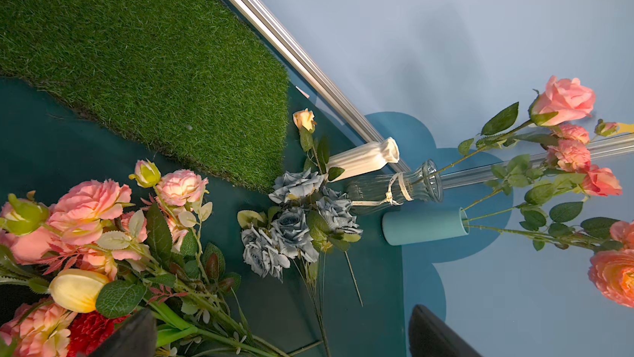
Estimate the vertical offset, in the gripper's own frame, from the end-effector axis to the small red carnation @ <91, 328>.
Down by 0.145 metres.
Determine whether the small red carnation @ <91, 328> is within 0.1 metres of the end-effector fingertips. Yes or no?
No.
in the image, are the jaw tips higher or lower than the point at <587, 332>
Higher.
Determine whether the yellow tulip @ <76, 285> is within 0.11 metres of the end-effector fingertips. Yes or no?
No.
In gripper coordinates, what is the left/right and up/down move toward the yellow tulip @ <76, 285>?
Left by 0.180 metres, then down by 0.099 metres.
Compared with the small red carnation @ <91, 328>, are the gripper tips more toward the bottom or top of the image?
Top.
